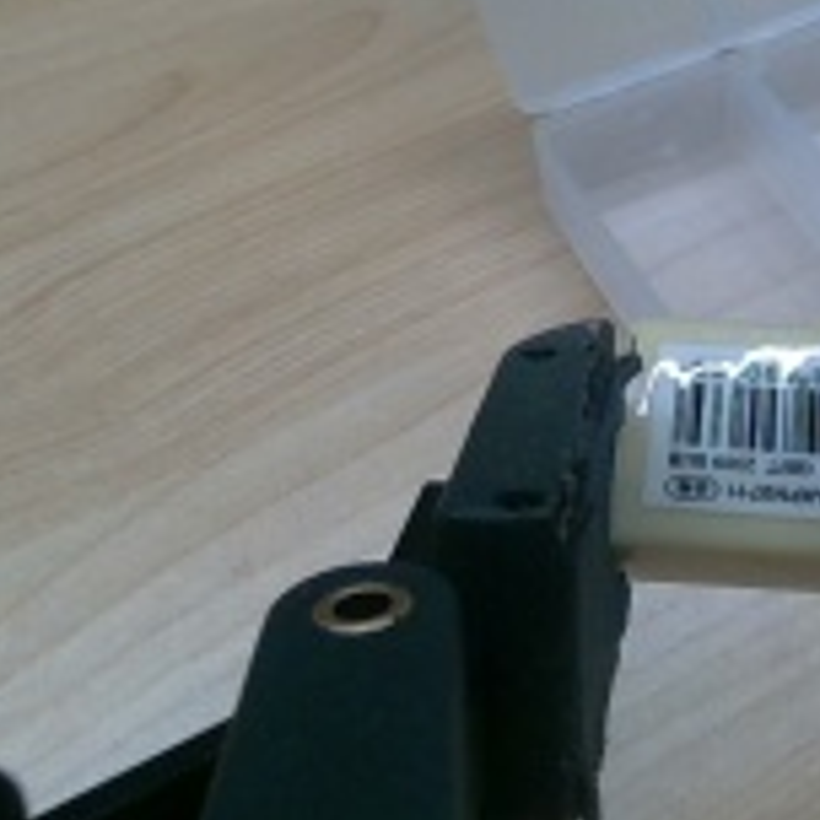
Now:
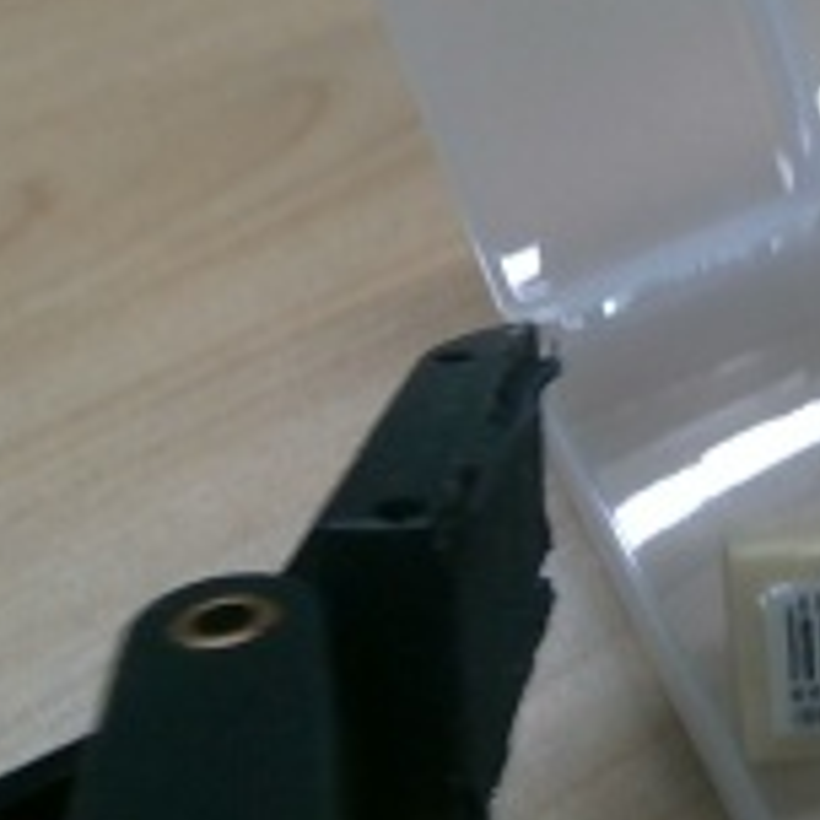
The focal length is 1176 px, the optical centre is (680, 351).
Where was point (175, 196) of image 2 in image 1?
[279, 79]
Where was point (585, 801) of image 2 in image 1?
hidden
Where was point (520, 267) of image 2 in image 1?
[531, 79]
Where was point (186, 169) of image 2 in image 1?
[284, 63]
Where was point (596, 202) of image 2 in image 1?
[577, 41]
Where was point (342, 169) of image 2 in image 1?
[394, 61]
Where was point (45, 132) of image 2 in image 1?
[181, 43]
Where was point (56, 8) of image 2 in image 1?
out of view
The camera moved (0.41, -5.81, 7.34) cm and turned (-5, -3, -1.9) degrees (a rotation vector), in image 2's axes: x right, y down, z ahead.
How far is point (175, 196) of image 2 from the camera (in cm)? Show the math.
Match in image 1: (279, 79)
Lens distortion: small
Without the rotation = (279, 79) rotated by (5, 3, 1.9) degrees = (349, -39)
Parallax in y = -39 − 196 = -235 px
Pixels from centre = -39 − 351 = -390 px
Depth = (focal length × move down − pixels from centre × move ahead) / parallax = (1176 × (-5.81) − (-390) × 7.34) / (-235) = (-6832.56 − (-2862.6)) / (-235) = -3969.96 / (-235) = 16.9 cm
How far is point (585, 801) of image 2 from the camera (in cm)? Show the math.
Match in image 1: hidden, so can't triangulate
Depth by eye ≈ 12.5 cm
